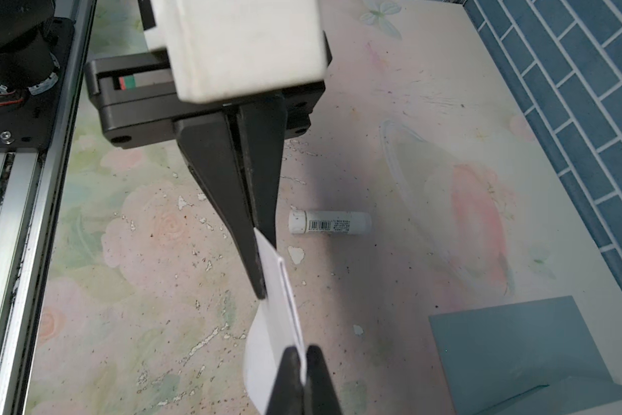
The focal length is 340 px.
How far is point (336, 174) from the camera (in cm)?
46.1
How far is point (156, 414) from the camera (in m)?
0.30
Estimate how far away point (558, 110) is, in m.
0.59
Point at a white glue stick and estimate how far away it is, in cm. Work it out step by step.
Pixel: (307, 221)
Edges: (288, 222), (371, 222)
Apparent span = 371 - 288 = 83 px
Actual span: about 10.2 cm
Depth = focal length * actual span / apparent span = 340 * 10.2 / 83 = 41.8 cm
